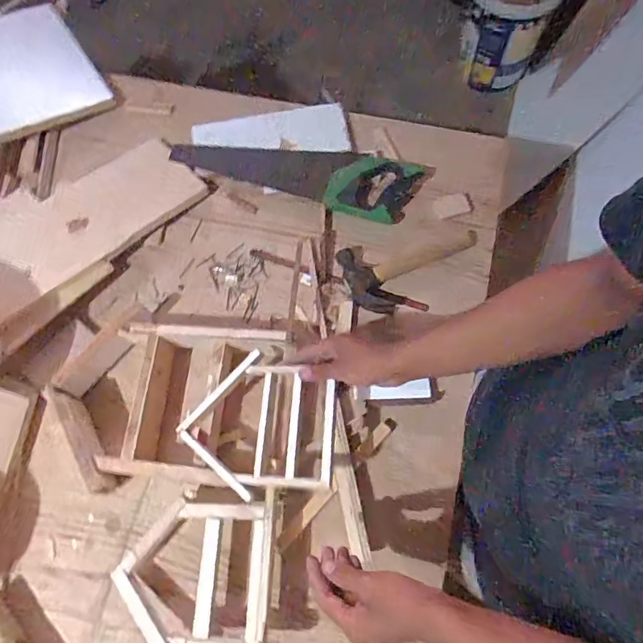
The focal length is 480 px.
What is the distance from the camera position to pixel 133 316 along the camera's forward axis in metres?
0.717

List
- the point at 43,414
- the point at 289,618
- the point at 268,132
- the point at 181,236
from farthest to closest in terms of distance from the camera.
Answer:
the point at 268,132
the point at 181,236
the point at 43,414
the point at 289,618

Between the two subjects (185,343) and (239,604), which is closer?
(239,604)

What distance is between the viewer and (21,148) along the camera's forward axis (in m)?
0.892

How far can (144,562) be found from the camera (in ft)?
2.074

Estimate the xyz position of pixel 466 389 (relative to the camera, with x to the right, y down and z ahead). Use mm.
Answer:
(209, 98, 688)

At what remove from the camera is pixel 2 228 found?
83.8 cm

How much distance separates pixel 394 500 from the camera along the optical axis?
0.672 meters

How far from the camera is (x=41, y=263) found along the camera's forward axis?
2.625ft

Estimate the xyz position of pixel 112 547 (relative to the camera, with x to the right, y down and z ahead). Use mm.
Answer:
(-289, 313, 661)

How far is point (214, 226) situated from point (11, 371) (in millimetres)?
386

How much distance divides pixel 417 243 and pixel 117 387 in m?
0.535

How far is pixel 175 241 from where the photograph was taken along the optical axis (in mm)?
831

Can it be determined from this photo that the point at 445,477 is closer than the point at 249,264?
Yes

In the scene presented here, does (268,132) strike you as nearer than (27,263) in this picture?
No

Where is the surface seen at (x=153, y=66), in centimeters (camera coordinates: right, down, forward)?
(-34.6, -52.5, 98.4)

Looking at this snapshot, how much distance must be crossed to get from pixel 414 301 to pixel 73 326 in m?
0.547

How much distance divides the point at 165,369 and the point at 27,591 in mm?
341

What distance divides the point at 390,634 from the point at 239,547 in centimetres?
28.3

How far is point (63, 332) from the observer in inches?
29.69

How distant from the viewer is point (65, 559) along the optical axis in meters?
0.658

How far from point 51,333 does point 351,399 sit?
0.480 m

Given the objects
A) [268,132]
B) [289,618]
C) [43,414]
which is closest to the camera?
[289,618]
